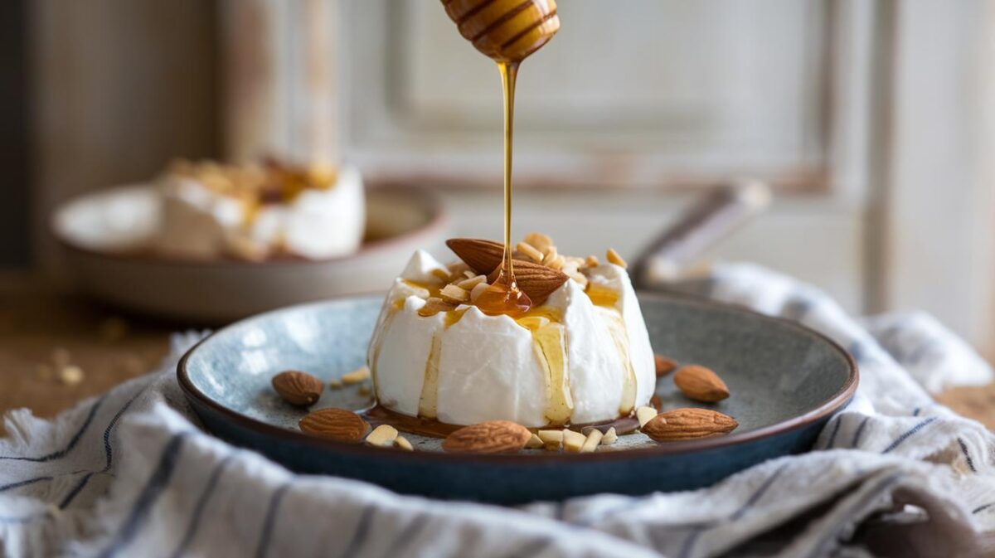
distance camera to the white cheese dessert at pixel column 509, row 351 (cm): 46.5
